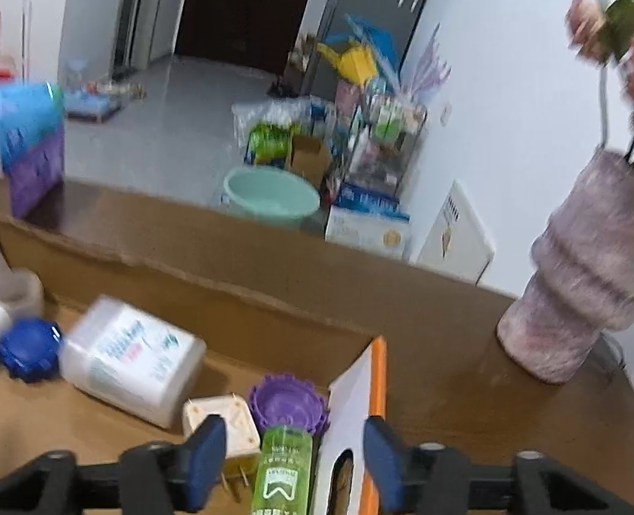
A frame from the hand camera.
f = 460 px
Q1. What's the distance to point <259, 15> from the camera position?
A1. About 4.09 m

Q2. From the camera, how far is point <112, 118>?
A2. About 2.72 m

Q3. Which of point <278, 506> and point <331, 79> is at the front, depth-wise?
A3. Point <278, 506>

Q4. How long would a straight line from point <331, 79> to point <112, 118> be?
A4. About 1.43 m

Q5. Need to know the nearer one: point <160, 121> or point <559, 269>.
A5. Point <559, 269>

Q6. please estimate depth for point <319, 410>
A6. About 0.30 m

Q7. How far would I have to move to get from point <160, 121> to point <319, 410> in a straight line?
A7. About 2.94 m

